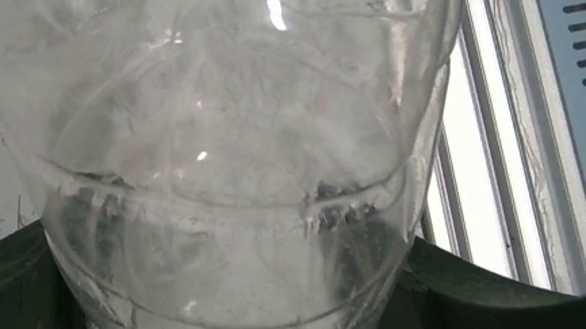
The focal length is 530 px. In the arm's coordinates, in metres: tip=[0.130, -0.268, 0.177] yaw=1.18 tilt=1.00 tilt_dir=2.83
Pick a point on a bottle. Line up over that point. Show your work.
Bottle: at (218, 19)
Going straight down, the gripper lands at: (258, 188)
Offset right in the picture ≈ -0.024 m
Offset up in the picture ≈ 0.106 m
Picture right, in the arm's axes = (cos(yaw), sin(yaw)) = (cos(1.18), sin(1.18)) = (0.381, 0.925)
Picture up, in the arm's axes = (-sin(yaw), cos(yaw)) = (-0.925, 0.381)
Move = offset right · picture right + offset up · picture up = -0.024 · (0.381, 0.925) + 0.106 · (-0.925, 0.381) = (-0.107, 0.018) m
Target = tip + move = (0.130, -0.268) + (-0.107, 0.018) = (0.023, -0.250) m
Length of the move = √((-0.107)² + 0.018²) = 0.109 m
Lined up before the move (within 0.02 m)? 0.109 ≥ 0.02, so no
